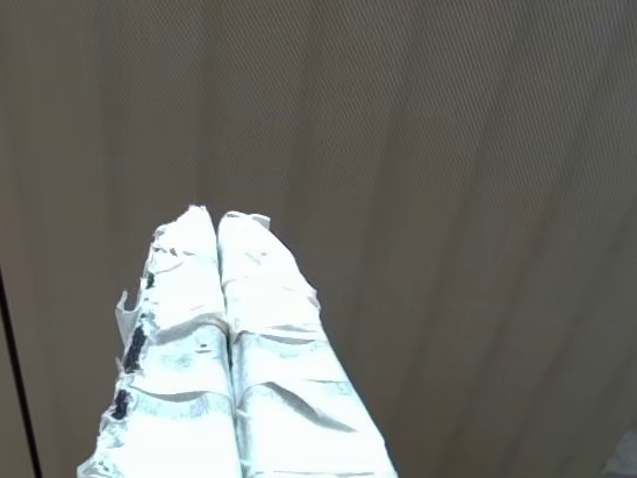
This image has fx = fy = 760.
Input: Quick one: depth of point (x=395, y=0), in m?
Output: Roughly 0.329 meters.
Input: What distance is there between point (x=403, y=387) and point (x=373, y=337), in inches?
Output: Roughly 2.2 inches.
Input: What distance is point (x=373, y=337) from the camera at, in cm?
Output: Roughly 46.0 centimeters.
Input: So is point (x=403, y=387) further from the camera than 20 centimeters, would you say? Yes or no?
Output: Yes.
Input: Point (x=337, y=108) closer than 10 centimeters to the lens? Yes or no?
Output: No.
